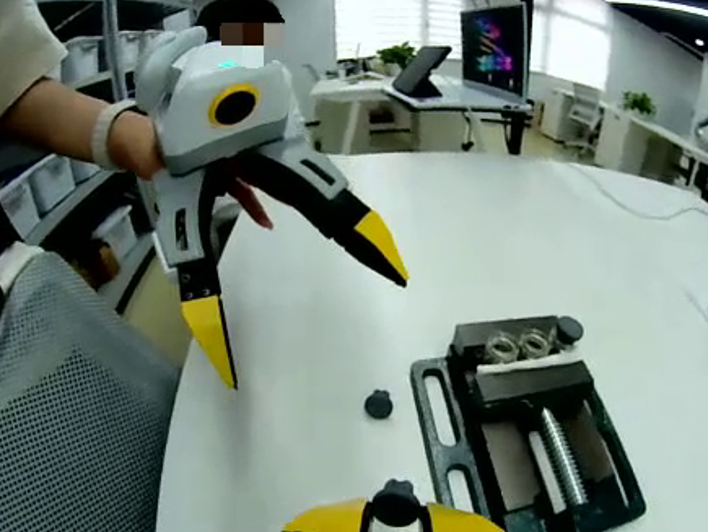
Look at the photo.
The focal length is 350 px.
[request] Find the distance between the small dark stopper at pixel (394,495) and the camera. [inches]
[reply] 4.0 in
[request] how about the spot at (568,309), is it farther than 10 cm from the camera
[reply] Yes
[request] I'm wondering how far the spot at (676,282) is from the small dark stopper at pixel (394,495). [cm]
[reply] 46.2 cm
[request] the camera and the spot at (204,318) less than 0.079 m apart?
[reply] No
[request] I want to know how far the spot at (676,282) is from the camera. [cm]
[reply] 30.8 cm
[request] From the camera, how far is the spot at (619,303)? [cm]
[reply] 28.1 cm
